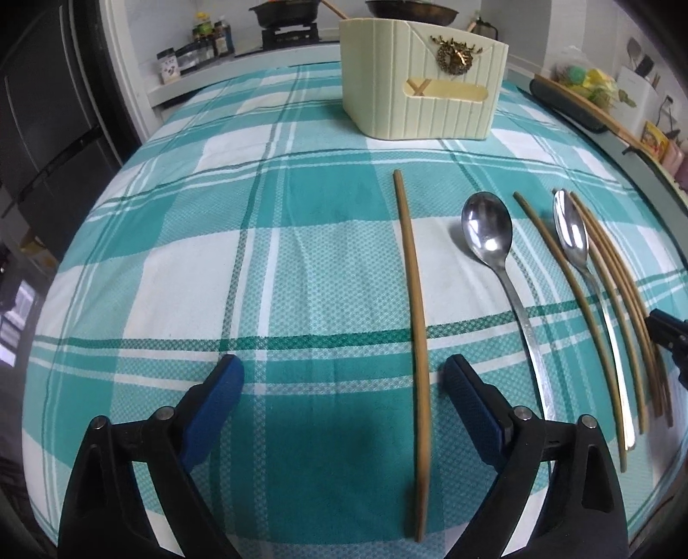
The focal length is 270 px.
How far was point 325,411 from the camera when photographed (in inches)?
4.02

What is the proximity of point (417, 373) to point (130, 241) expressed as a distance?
0.232 m

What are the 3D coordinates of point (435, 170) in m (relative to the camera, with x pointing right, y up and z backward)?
(0.077, 0.093, -0.193)

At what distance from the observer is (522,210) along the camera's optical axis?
0.169m

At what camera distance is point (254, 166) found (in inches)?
8.16

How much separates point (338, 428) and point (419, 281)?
84 millimetres

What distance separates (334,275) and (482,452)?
10.8cm

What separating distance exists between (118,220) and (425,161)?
0.969ft

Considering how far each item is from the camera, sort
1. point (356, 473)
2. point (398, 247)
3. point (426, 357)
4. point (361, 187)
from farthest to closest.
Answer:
point (361, 187), point (398, 247), point (426, 357), point (356, 473)

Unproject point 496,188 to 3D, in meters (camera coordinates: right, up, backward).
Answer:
(0.127, 0.079, -0.182)

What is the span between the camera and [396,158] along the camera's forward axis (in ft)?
0.669

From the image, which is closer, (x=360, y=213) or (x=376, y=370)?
(x=376, y=370)

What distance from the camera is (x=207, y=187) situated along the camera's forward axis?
0.196m

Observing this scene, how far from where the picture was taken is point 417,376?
0.350ft

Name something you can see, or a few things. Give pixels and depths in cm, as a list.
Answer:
- spoon [488,227]: 13.3 cm
- cream utensil holder [419,81]: 17.5 cm

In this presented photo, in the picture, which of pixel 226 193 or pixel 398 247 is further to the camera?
pixel 226 193

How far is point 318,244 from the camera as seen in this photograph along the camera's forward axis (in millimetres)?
153

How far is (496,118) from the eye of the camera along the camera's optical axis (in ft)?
0.929
